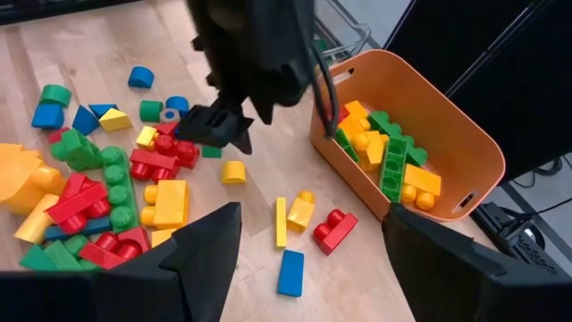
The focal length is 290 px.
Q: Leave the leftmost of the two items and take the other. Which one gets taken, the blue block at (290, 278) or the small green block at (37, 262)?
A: the blue block
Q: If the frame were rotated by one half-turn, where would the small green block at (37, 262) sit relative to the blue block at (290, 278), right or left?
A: right
